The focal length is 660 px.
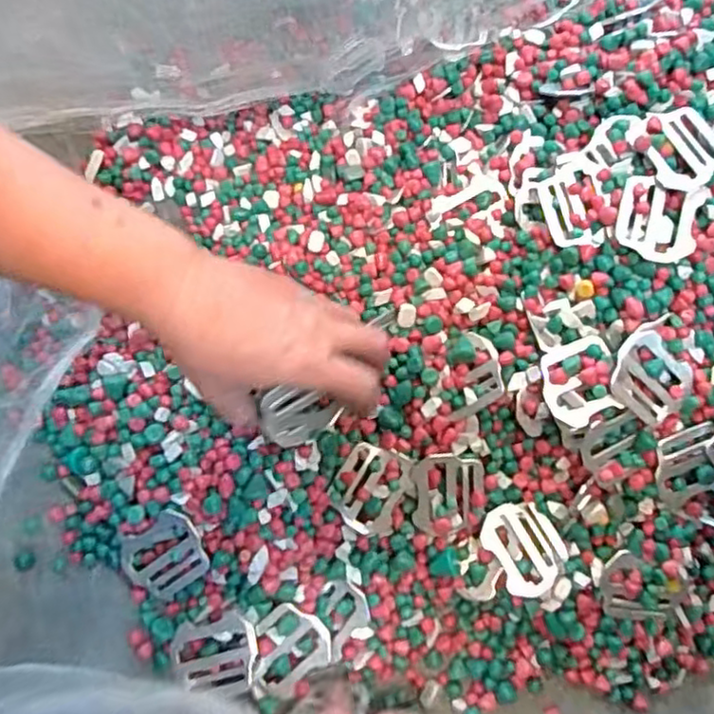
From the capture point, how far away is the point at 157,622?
0.48 meters

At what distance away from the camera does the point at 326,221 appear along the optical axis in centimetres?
48.8

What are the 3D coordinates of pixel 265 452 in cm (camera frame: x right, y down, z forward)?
(-5.8, 6.1, 45.4)

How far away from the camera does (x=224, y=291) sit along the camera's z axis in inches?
13.59

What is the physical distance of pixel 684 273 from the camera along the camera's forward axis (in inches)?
15.77

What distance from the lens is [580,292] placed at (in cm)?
41.9

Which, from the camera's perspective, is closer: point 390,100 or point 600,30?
point 600,30

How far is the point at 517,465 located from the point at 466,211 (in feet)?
0.59

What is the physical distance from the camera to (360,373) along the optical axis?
381 mm

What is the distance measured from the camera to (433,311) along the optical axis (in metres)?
0.45

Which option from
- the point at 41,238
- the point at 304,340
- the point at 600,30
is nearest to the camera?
the point at 41,238

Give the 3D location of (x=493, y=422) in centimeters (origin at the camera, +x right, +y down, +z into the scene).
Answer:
(9.4, 4.3, 44.6)

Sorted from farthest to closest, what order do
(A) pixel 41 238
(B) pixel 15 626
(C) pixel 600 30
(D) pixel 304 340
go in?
(B) pixel 15 626
(C) pixel 600 30
(D) pixel 304 340
(A) pixel 41 238

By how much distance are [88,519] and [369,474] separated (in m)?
0.20

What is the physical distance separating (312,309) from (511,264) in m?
0.15

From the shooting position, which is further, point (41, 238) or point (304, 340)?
point (304, 340)

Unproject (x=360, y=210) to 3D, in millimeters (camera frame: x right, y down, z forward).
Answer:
(4, -108, 476)

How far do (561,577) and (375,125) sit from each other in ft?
1.15

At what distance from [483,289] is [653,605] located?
237mm

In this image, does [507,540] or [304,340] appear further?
[507,540]

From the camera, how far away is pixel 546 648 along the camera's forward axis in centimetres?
46.1

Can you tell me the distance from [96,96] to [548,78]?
1.086 ft

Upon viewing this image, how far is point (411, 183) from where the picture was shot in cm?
47.5
